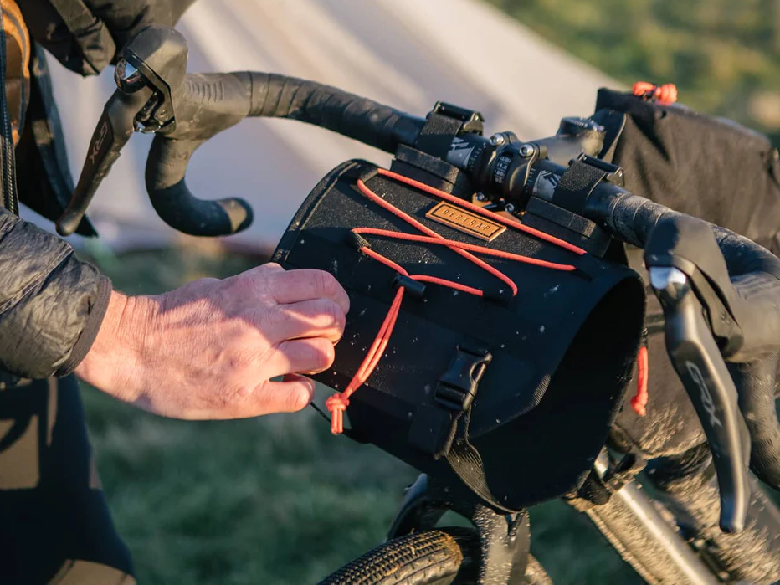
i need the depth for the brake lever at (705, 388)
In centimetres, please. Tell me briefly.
The depth of the brake lever at (705, 388) is 75.0cm.

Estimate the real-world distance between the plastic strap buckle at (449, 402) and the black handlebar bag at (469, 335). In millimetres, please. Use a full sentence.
The straight-line distance between the plastic strap buckle at (449, 402) and the black handlebar bag at (469, 335) is 40mm.

